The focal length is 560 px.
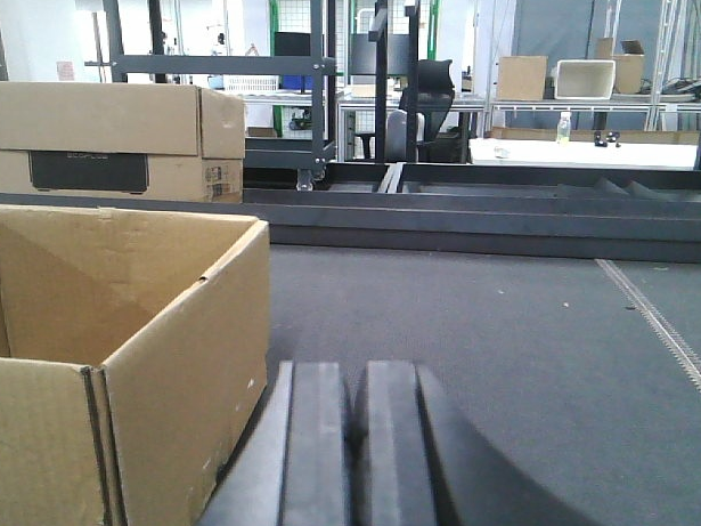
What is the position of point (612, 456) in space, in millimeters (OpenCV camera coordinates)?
(240, 178, 529)

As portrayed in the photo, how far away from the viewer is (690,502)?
1.561 ft

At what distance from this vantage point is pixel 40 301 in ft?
2.084

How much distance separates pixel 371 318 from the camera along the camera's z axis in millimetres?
792

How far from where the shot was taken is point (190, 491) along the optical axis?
0.430m

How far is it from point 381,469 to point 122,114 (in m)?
1.154

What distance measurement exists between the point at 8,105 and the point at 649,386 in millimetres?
1208

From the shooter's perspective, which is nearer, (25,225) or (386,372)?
(386,372)

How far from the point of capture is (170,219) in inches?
22.95

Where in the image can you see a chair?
[422, 100]

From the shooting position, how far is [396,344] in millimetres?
729

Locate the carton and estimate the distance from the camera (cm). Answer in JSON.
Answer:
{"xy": [120, 357], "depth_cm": 29.8}

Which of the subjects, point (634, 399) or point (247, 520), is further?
point (634, 399)

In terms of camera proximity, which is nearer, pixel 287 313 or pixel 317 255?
pixel 287 313

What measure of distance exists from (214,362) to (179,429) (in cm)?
6.8

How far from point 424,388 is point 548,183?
5.860ft

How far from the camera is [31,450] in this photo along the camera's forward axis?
30.0 cm

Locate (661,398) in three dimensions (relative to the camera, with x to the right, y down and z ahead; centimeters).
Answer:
(33.0, 14.4, 61.1)

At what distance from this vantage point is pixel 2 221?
0.605m
